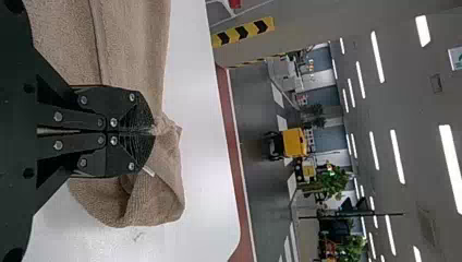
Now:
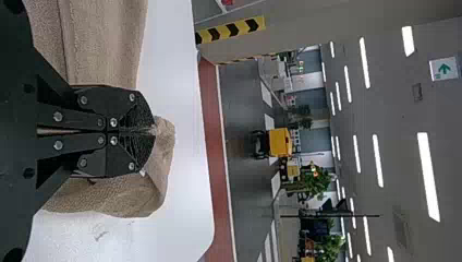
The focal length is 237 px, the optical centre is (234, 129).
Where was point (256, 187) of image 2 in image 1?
[273, 188]
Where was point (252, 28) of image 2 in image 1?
[261, 30]
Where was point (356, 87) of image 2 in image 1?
[370, 83]
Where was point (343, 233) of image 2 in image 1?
[365, 233]
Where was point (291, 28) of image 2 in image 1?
[300, 27]
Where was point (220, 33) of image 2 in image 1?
[230, 36]
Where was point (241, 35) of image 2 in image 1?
[250, 37]
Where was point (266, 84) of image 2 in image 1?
[277, 85]
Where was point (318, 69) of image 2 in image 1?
[329, 66]
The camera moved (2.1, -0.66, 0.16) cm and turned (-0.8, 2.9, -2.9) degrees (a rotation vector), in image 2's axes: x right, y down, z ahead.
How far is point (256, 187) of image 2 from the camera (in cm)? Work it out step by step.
In image 1: (273, 188)
Lens distortion: small
With the camera's turn undone = (273, 188) rotated by (0.8, -2.9, 2.9) degrees = (258, 186)
Disparity in x = 258 − 256 = 2 px, too small to triangulate
Estimated depth ≈ 473.1 cm
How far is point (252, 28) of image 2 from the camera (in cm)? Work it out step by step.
In image 1: (261, 30)
Lens distortion: small
With the camera's turn undone = (261, 30) rotated by (0.8, -2.9, 2.9) degrees = (254, 28)
Disparity in x = 254 − 252 = 2 px, too small to triangulate
Estimated depth ≈ 216.9 cm
